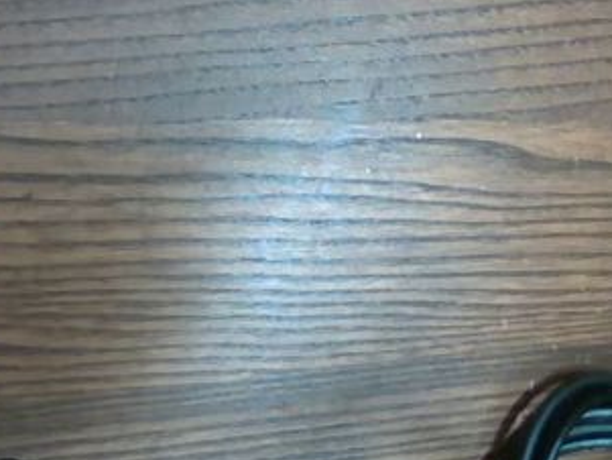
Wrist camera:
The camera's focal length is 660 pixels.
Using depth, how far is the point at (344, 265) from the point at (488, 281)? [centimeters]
Approx. 5 centimeters.
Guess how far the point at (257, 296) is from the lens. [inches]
Approx. 8 inches.
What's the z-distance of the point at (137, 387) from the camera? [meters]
Approx. 0.18 meters.
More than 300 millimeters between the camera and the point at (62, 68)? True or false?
False.
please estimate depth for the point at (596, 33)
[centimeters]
Approx. 21 centimeters.
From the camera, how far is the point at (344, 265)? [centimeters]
Approx. 20 centimeters.
